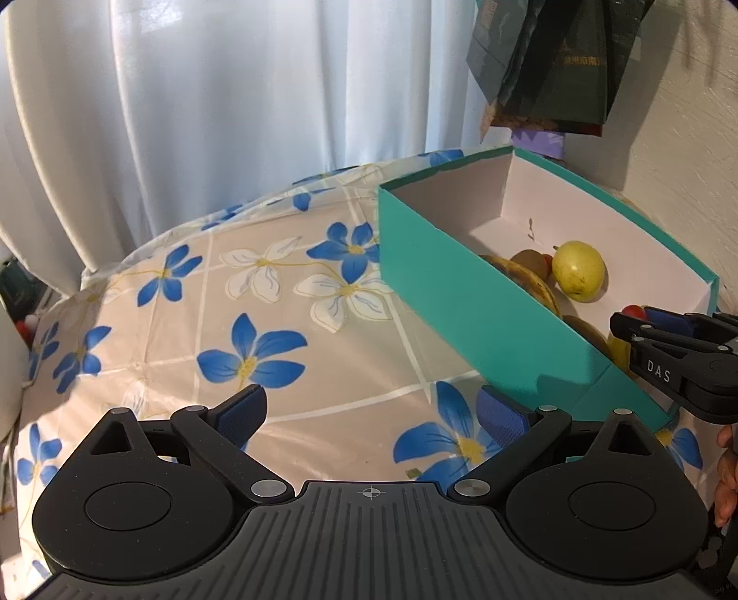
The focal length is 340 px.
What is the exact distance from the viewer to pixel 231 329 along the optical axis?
33.2cm

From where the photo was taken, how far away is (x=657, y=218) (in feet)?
1.40

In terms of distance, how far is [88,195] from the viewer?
1.193ft

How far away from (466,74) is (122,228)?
652mm

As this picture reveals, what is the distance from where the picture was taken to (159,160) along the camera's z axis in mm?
407

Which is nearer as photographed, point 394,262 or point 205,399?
point 205,399

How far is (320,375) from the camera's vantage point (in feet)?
0.96

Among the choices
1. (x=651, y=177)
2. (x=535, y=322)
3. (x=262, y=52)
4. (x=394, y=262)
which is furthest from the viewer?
(x=651, y=177)

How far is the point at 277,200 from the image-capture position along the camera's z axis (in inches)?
19.59

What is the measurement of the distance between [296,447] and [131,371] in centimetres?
20.6

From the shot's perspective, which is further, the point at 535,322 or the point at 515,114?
the point at 515,114

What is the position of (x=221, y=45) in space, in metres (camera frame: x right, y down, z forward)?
(-0.204, -0.356, 0.342)

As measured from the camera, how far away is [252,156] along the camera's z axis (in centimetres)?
49.5

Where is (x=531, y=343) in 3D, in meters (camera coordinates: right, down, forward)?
(0.107, 0.026, 0.212)

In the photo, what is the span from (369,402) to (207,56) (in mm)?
479

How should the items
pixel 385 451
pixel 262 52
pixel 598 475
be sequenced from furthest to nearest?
pixel 262 52 > pixel 385 451 > pixel 598 475

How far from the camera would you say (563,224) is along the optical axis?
1.177 ft

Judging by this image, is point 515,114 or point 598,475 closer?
point 598,475

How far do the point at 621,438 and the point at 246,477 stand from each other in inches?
3.93

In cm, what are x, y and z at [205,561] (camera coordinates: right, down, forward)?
(-2.6, 4.1, 3.9)

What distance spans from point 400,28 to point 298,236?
0.37 meters

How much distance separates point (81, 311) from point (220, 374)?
0.28 m

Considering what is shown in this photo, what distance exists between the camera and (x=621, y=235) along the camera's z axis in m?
0.29
